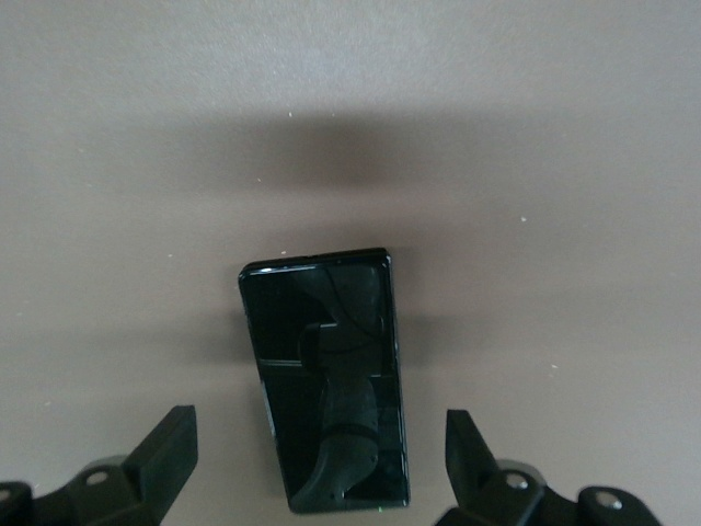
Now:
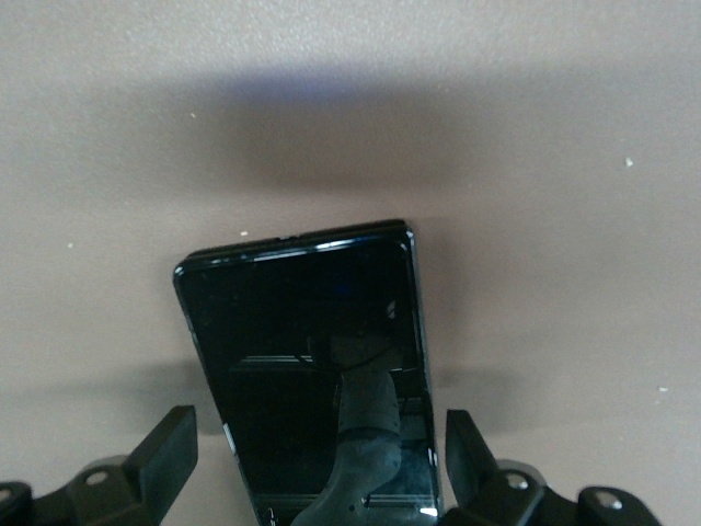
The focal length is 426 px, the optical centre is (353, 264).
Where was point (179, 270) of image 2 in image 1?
[242, 275]
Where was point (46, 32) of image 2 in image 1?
[177, 131]
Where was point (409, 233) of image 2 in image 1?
[388, 257]
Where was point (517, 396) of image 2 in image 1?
[457, 367]
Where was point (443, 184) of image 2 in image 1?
[409, 227]
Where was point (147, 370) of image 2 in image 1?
[209, 341]
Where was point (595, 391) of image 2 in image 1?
[509, 366]
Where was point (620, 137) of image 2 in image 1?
[517, 204]
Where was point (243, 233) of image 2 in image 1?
[283, 253]
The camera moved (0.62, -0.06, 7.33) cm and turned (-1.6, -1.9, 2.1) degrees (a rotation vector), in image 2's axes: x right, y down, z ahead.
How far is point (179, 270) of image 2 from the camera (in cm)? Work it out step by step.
In image 1: (242, 275)
Lens distortion: small
Without the rotation = (242, 275) rotated by (1.6, 1.9, -2.1) degrees = (257, 267)
Parallax in x = 257 − 179 = 78 px
Pixels from centre = 257 − 353 = -96 px
Depth = (focal length × move right − pixels from centre × move ahead) ÷ parallax = (426 × 0.62 − (-96) × 7.33) ÷ 78 = (264.12 − (-703.68)) ÷ 78 = 967.8 ÷ 78 = 12.4 cm
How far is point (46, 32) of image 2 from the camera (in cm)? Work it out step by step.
In image 1: (177, 131)
Lens distortion: small
Without the rotation = (177, 131) rotated by (1.6, 1.9, -2.1) degrees = (187, 126)
Parallax in x = 187 − 46 = 141 px
Pixels from centre = 187 − 353 = -166 px
Depth = (focal length × move right − pixels from centre × move ahead) ÷ parallax = (426 × 0.62 − (-166) × 7.33) ÷ 141 = (264.12 − (-1216.78)) ÷ 141 = 1480.9 ÷ 141 = 10.5 cm
